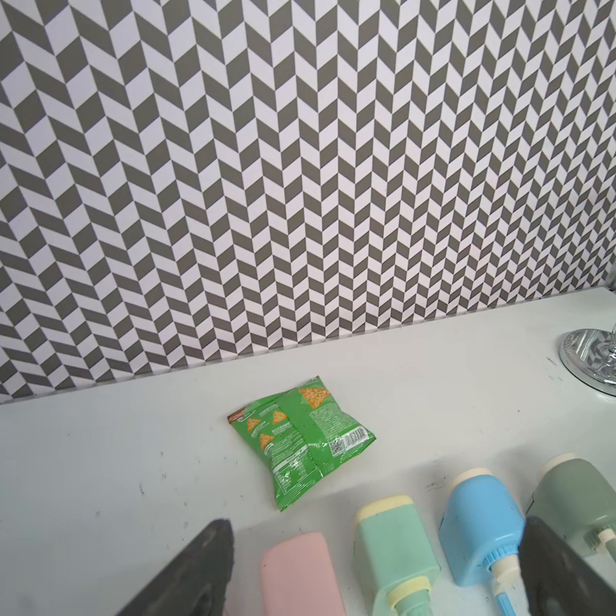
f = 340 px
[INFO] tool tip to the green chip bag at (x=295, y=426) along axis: 9.8 in
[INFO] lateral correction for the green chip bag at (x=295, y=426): Left
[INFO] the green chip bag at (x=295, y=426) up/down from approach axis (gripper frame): Down by 7.4 in
